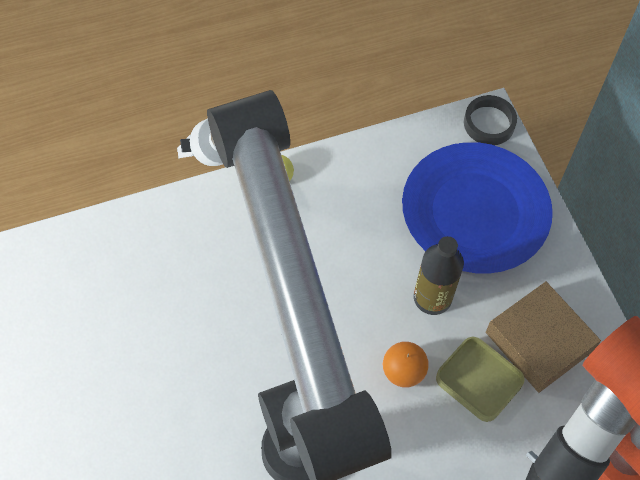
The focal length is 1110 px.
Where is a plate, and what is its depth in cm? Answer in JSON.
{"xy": [478, 205], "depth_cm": 194.9}
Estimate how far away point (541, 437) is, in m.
1.76
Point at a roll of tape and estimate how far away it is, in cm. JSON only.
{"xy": [494, 104], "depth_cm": 204.4}
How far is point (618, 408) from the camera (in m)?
1.26
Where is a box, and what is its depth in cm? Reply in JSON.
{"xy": [542, 336], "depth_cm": 178.9}
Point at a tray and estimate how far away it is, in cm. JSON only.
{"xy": [480, 379], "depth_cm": 179.8}
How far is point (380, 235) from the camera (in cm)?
191.9
